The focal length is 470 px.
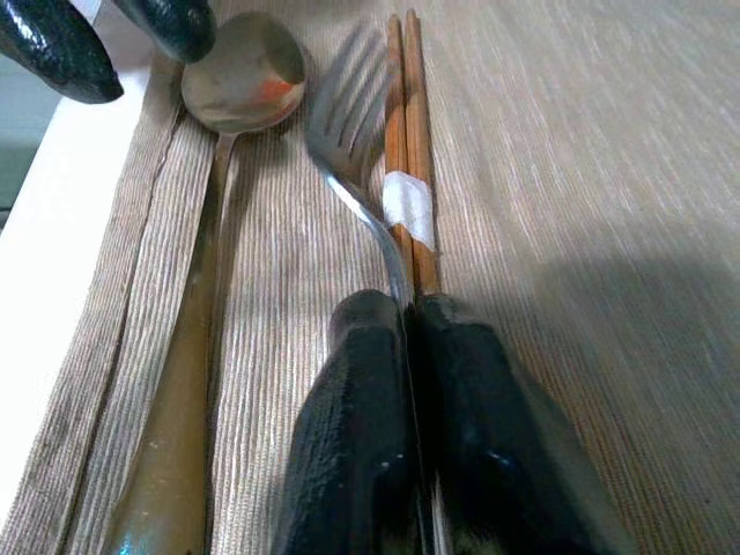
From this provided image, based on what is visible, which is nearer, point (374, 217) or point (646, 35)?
point (374, 217)

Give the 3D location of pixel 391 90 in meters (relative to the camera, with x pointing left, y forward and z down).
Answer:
(-0.007, 0.154, -0.061)

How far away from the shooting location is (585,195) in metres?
0.129

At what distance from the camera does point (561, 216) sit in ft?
0.409

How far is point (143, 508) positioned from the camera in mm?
81

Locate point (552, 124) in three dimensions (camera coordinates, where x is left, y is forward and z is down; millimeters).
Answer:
(-58, 147, -48)

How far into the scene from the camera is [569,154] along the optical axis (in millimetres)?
139

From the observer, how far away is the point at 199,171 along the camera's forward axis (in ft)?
0.419

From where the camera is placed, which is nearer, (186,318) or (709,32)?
(186,318)

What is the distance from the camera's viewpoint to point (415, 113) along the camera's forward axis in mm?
146

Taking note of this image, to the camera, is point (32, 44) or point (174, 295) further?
point (174, 295)

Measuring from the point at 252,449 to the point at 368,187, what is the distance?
0.081m

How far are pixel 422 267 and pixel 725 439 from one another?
0.234 ft

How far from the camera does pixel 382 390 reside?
0.063 metres

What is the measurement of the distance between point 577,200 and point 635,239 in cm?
1.8

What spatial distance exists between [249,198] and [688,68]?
0.527ft

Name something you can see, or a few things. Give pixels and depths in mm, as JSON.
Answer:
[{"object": "fork", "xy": [347, 139], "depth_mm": 143}]

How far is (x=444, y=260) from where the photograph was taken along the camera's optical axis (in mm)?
118
